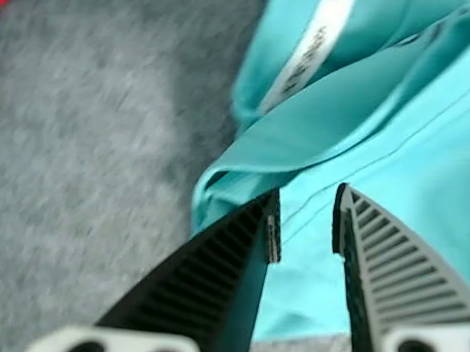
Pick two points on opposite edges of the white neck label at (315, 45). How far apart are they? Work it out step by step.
Physical span: about 1.1 cm
Edges: (300, 38), (329, 53)
Apparent span = sqrt((329 - 300)^2 + (53 - 38)^2) = 33 px
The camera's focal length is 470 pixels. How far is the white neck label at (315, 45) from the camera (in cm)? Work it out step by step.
Depth = focal length * physical span / apparent span = 470 * 1.1 / 33 = 15.7 cm
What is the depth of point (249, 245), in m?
0.108
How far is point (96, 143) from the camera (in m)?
0.180
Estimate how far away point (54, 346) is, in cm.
7.1
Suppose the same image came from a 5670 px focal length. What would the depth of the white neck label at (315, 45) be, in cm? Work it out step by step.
Depth = focal length * physical span / apparent span = 5670 * 1.1 / 33 = 189.0 cm
